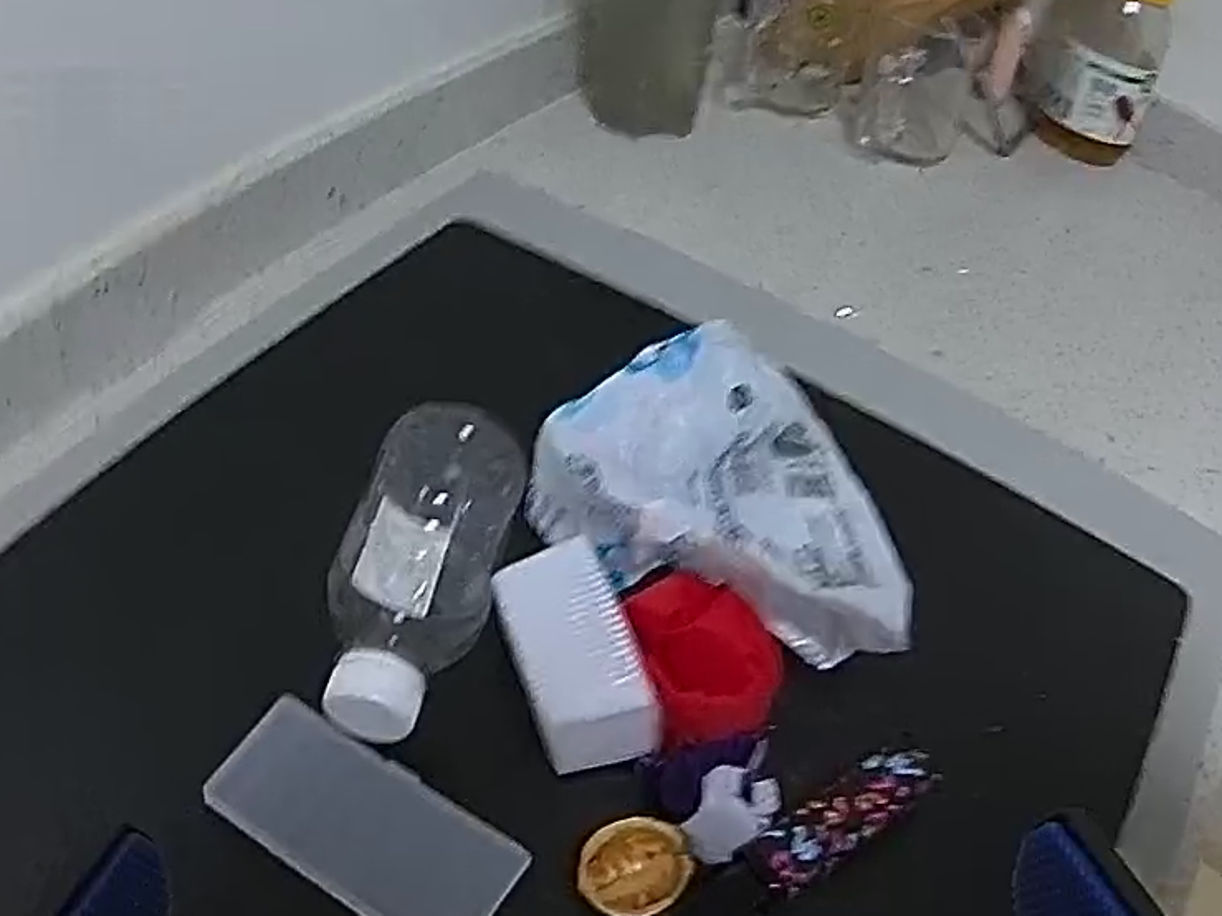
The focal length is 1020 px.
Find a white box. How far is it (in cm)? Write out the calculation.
Position in the image: (563, 617)
Opposite edges: (540, 554), (615, 763)
Size in the image = √((615 - 540)² + (763 - 554)²) = 222 px
Physical size ≈ 7.6 cm
Distance = focal length × physical size / size in the image = 1020 × 7.6 / 222 = 34.9 cm
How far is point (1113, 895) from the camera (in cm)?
8.6
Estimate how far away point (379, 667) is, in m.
0.324
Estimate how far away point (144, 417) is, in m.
0.448
